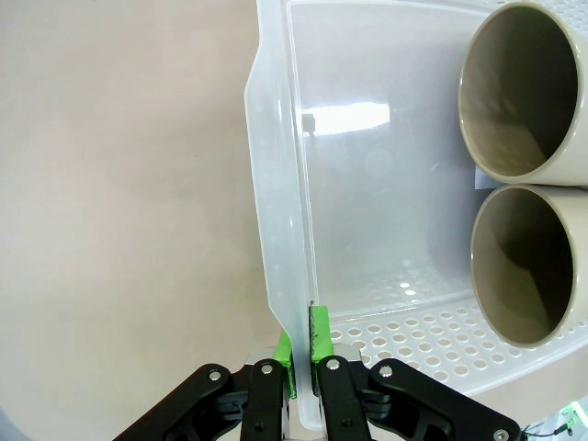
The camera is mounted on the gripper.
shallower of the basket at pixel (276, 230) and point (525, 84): The basket at pixel (276, 230)
